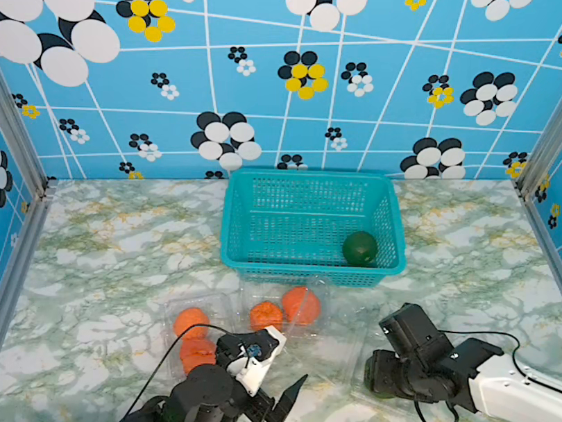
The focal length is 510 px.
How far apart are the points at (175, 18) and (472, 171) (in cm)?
78.4
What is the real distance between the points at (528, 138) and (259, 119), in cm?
61.7
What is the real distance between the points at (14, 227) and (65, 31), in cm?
46.6
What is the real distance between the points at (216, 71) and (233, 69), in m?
0.036
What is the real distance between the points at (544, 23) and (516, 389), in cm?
73.2
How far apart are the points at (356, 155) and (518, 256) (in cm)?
41.8
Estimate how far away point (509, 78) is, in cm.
104.5
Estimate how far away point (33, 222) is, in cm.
121.2
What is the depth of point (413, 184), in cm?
122.5
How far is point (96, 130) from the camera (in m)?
1.152
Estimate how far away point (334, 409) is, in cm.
88.8
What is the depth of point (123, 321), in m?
0.999
